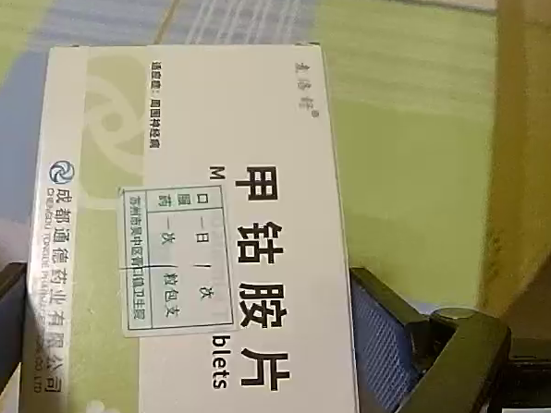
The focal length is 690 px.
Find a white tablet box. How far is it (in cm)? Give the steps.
Pixel: (189, 242)
Edges: (29, 258), (346, 268)
Span in pixels = √((346 − 29)² + (268 − 258)²) = 317 px
Real span ≈ 5.9 cm
Distance from the camera = focal length × real span / span in pixels = 690 × 5.9 / 317 = 12.8 cm
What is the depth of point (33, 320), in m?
0.119
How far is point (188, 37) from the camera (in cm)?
35.0
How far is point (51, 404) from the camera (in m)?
0.112
